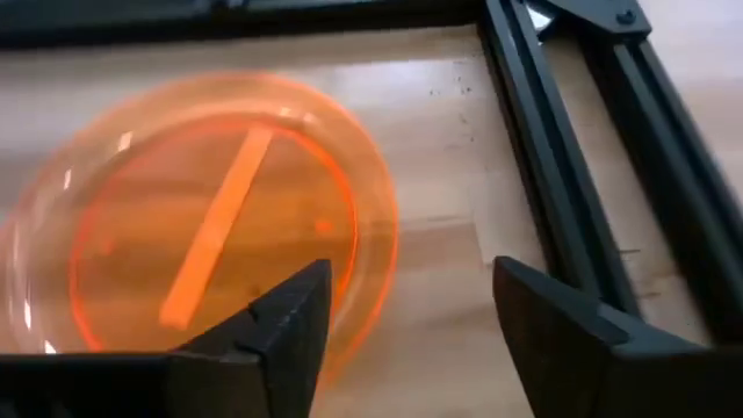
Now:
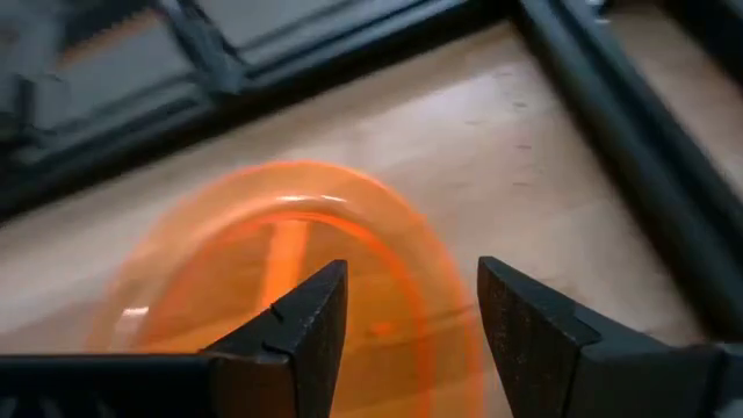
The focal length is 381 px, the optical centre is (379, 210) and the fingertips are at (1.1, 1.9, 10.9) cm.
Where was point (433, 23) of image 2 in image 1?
[415, 6]
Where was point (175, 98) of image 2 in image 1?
out of view
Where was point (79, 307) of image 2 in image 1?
[23, 158]
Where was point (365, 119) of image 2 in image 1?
[346, 64]
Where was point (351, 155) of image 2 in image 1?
[328, 89]
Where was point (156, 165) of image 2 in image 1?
[139, 49]
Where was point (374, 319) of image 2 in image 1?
[316, 217]
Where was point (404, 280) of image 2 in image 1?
[348, 193]
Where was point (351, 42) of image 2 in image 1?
out of view
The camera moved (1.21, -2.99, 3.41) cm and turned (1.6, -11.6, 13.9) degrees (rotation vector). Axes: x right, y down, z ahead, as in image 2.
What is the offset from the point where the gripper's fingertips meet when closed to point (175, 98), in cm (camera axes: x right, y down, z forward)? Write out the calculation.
Match in image 1: out of view, so can't triangulate
Depth ≈ 20.5 cm
Right of the camera = (x - centre x) × depth / focal length = (175 - 379) × 20.5 / 381 = -11.0 cm
Down from the camera = (y - centre y) × depth / focal length = (98 - 210) × 20.5 / 381 = -6.0 cm
From the fingertips = (right, down, depth) - fingertips = (-11.0, -6.0, 20.5) - (1.1, 1.9, 10.9) = (-12.1, -7.9, 9.6) cm
Between the fingers? no
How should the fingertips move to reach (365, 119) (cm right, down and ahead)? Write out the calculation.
Match in image 1: (346, 64)
Lens distortion: small
Without the rotation = (346, 64) rotated by (-1.6, 11.6, -13.9) degrees = (390, 80)
Shift in y = 80 - 119 = -39 px
Pixels from centre = 80 - 210 = -130 px
Depth = (focal length × move down - pixels from centre × move ahead) / shift = (381 × (-2.99) - (-130) × 3.41) / (-39) = (-1139.19 - (-443.3)) / (-39) = -695.89 / (-39) = 17.8 cm
Right of the camera = (x - centre x) × depth / focal length = (365 - 379) × 17.8 / 381 = -0.7 cm
Down from the camera = (y - centre y) × depth / focal length = (119 - 210) × 17.8 / 381 = -4.3 cm
From the fingertips = (right, down, depth) - fingertips = (-0.7, -4.3, 17.8) - (1.1, 1.9, 10.9) = (-1.8, -6.2, 6.9) cm
Between the fingers? no
